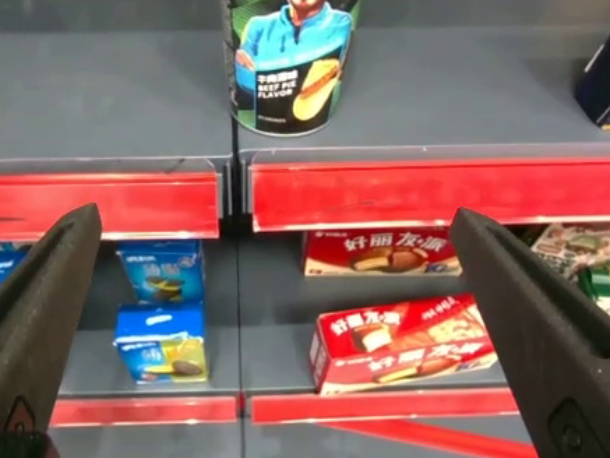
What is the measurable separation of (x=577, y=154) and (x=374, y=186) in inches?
4.73

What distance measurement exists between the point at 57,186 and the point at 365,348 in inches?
14.84

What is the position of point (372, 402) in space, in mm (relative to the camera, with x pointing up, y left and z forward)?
(-227, -85, 606)

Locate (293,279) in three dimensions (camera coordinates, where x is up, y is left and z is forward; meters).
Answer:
(-0.076, 0.019, 0.682)

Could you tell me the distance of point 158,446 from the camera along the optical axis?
24.71 inches

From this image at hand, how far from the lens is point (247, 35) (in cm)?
22.7

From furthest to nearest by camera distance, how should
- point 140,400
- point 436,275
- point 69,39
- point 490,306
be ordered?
point 436,275
point 140,400
point 69,39
point 490,306

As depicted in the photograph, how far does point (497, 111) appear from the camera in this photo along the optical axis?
30.1 centimetres

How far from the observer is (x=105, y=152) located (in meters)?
0.252

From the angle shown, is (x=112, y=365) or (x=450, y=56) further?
(x=112, y=365)

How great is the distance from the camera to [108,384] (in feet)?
1.810

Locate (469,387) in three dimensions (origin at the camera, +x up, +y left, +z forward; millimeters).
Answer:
(-207, -212, 622)

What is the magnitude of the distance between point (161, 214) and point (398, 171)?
14.0 centimetres

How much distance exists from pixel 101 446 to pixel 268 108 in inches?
22.82

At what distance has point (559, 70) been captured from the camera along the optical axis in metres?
0.335

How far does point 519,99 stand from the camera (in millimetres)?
310

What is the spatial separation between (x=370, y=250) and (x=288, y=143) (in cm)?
41.7

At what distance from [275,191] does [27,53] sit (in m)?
0.217

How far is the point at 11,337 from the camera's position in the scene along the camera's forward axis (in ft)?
0.242

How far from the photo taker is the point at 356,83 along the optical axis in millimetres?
309

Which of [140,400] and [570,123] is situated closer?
[570,123]

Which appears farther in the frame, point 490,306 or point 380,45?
point 380,45

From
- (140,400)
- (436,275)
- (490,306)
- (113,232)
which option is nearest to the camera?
(490,306)
